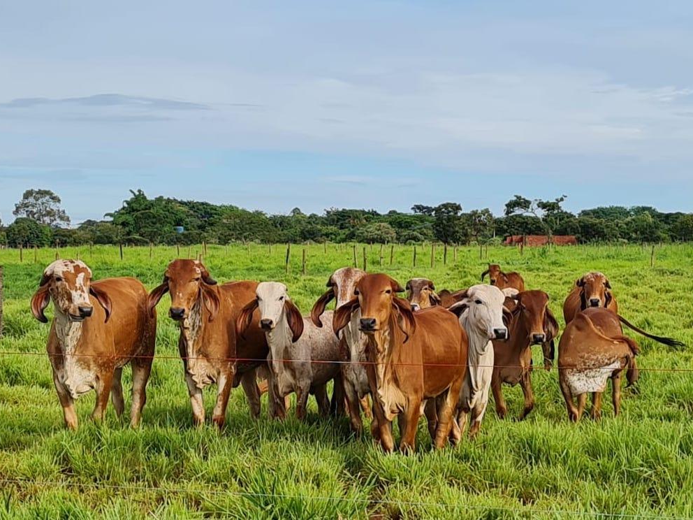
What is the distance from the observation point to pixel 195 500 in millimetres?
4946

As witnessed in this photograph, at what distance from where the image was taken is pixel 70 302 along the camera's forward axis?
6130 mm

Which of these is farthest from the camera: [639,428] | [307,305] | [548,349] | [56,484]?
[307,305]

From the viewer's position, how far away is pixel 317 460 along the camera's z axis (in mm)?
5429

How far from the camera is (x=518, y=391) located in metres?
8.81

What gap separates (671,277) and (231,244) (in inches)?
1379

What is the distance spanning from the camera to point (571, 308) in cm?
1064

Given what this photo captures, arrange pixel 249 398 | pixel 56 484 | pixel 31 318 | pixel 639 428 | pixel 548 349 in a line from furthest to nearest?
pixel 31 318 > pixel 548 349 > pixel 249 398 > pixel 639 428 > pixel 56 484

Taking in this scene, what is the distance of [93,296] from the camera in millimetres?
6696

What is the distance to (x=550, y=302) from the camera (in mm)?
15717

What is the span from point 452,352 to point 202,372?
2.29 meters

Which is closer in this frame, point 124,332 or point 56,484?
point 56,484

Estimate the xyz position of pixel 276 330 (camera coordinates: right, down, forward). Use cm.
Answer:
(-66, 67, 675)

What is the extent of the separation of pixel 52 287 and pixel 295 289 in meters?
11.7

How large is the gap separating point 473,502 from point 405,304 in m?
1.62

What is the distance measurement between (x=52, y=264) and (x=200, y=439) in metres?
2.09

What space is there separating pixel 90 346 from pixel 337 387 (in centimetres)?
244

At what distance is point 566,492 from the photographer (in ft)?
16.5

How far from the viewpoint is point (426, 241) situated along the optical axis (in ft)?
194

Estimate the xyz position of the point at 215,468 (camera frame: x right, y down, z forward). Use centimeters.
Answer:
(-98, 156, 532)

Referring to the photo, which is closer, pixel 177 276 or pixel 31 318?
pixel 177 276

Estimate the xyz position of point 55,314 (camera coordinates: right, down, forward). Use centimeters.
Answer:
(-261, 49, 637)

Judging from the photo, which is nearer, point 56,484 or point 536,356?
point 56,484
